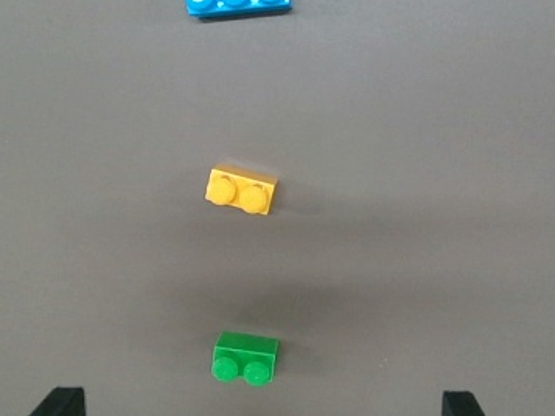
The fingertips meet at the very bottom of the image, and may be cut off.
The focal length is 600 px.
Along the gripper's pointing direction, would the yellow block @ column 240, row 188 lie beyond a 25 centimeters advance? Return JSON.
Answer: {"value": true}
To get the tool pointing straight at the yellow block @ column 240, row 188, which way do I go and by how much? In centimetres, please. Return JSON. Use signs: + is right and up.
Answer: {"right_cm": -5.2, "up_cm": 1.4}
